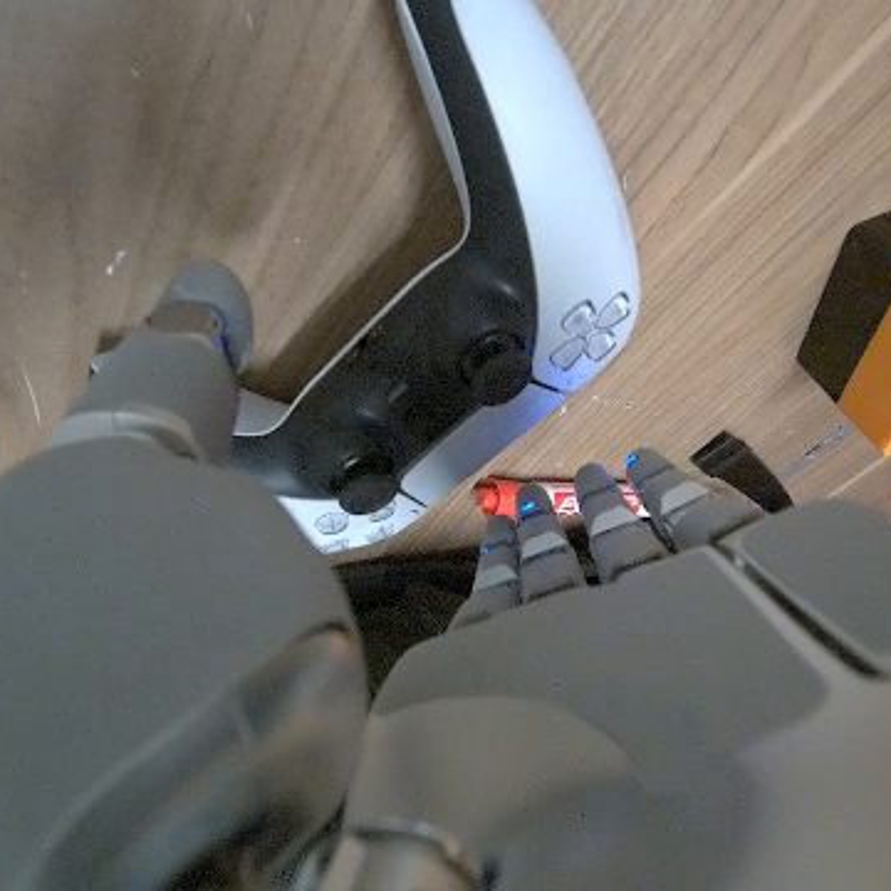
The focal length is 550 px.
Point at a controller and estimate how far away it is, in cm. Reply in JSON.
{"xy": [483, 308], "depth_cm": 14.4}
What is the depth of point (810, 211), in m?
0.219
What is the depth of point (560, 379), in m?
0.169
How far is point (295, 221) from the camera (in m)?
0.156
